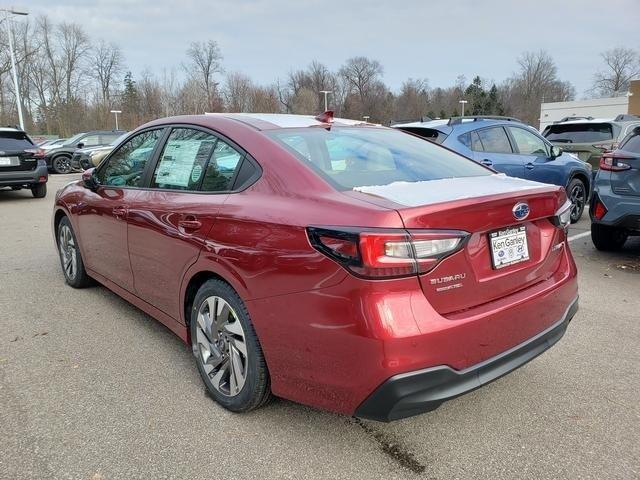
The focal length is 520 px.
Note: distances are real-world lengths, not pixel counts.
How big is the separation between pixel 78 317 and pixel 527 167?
6.08m

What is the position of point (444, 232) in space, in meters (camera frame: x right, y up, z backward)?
(0.51, 0.03, -2.10)

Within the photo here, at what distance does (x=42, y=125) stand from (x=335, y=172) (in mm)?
63634

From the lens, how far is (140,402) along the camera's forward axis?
2895 mm

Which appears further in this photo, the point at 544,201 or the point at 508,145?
the point at 508,145

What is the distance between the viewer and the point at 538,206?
2545 mm

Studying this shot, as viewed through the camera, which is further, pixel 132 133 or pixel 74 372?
pixel 132 133

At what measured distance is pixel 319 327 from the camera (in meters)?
2.15

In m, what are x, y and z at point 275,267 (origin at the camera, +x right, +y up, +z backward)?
(-0.20, -0.12, -2.31)

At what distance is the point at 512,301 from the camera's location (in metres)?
2.38

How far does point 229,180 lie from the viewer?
279cm

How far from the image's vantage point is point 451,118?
7.16 m

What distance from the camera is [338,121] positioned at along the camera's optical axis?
3502 millimetres

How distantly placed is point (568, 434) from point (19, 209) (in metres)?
11.3

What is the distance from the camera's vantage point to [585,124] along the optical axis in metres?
10.8

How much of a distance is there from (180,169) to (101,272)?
154 centimetres

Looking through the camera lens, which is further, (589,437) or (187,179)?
(187,179)

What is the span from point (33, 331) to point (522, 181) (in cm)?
362

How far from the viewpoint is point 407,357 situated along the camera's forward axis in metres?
2.02

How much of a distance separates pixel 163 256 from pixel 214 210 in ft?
2.14

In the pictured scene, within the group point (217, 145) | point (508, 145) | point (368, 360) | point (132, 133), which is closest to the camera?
point (368, 360)

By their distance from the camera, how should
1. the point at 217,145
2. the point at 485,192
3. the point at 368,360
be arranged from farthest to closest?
the point at 217,145 > the point at 485,192 > the point at 368,360

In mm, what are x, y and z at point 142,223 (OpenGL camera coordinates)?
(-1158, 108, -3371)
